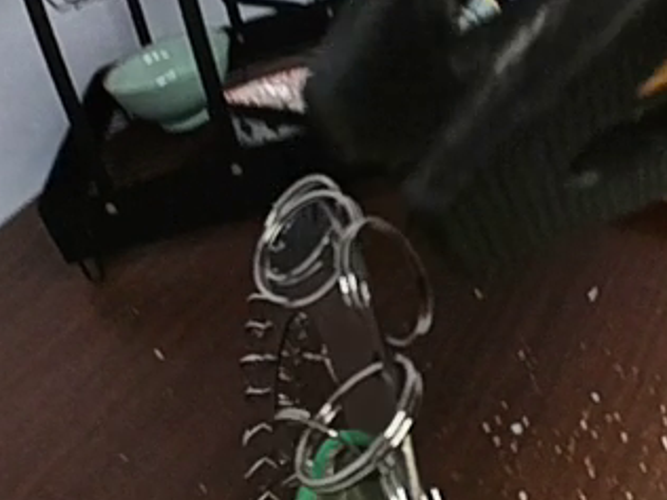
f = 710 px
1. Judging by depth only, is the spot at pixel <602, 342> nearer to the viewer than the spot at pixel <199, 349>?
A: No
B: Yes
B
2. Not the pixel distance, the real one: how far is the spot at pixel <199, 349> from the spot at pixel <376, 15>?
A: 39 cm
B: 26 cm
A
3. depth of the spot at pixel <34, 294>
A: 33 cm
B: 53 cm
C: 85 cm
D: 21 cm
B
